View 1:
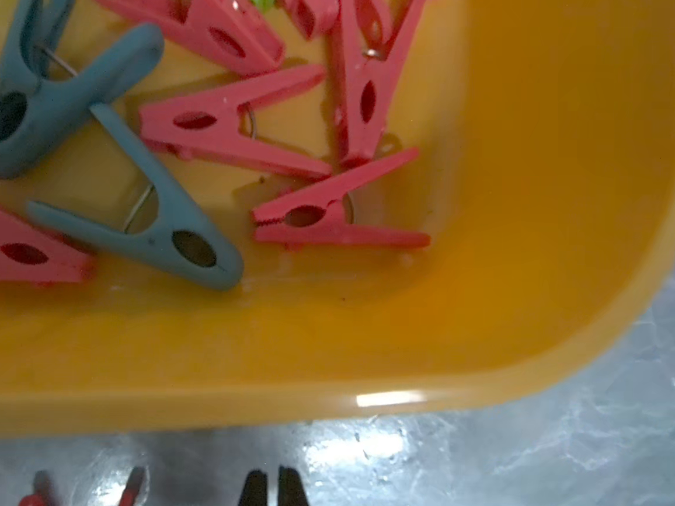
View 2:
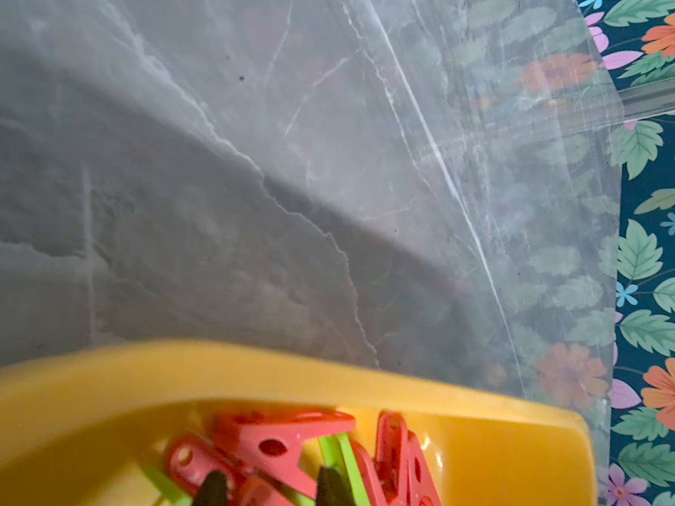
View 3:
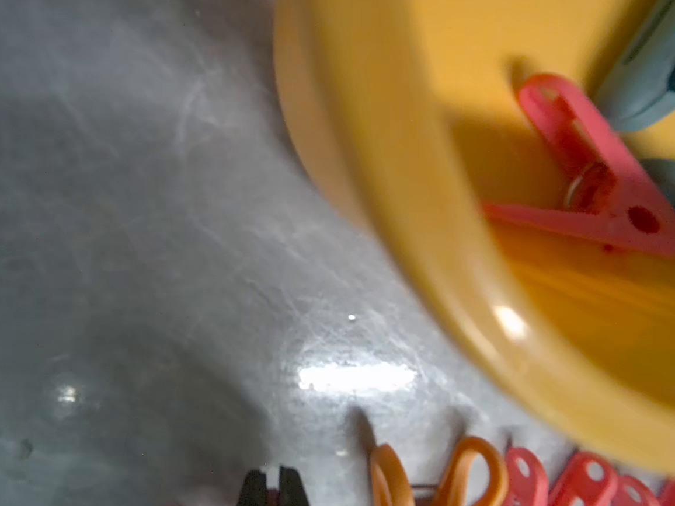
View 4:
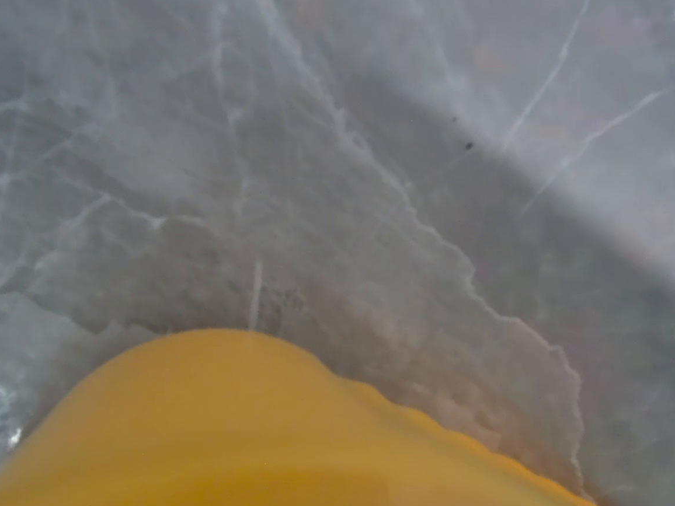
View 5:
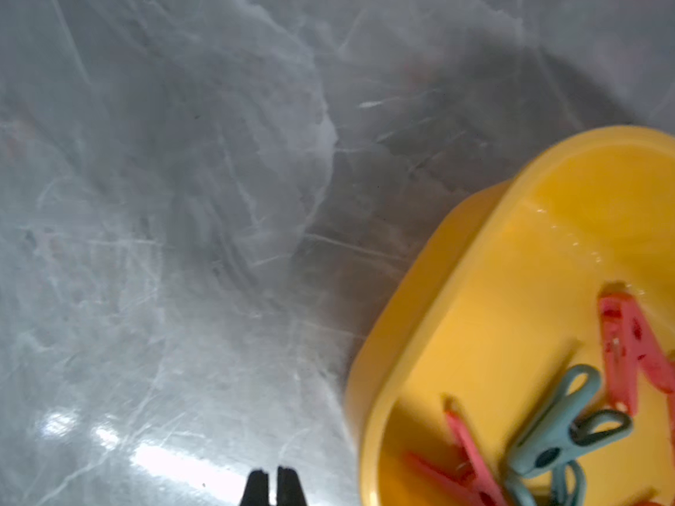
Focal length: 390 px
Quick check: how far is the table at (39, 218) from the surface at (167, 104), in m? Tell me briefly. Roughly 0.074 metres.
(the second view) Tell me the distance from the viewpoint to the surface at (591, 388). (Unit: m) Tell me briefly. The surface at (591, 388) sits about 0.469 metres away.
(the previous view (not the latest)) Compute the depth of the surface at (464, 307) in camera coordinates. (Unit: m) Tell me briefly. Roughly 0.105 metres.
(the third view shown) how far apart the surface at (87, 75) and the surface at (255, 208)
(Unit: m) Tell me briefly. approx 0.042 metres
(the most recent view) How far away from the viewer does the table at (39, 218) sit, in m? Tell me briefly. Estimated at 0.157 metres.
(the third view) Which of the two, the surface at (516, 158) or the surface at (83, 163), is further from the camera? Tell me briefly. I think the surface at (516, 158).
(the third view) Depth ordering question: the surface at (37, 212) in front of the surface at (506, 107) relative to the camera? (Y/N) Y
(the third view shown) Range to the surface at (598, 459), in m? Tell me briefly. Estimated at 0.132 metres.
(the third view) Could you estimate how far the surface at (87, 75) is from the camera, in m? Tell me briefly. About 0.073 metres from the camera.
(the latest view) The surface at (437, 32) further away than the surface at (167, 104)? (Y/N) Y
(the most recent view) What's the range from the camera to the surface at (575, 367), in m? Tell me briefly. Depth: 0.213 metres.
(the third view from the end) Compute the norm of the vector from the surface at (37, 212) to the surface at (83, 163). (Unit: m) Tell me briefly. That's roughly 0.014 metres.
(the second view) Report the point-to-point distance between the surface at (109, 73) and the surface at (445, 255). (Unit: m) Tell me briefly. 0.181 metres
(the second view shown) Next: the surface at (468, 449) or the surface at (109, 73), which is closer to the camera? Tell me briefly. The surface at (109, 73) is nearer the lens.
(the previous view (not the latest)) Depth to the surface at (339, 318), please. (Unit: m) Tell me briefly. That's 0.094 metres.
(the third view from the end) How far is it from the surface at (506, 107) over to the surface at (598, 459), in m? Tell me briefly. roughly 0.105 metres
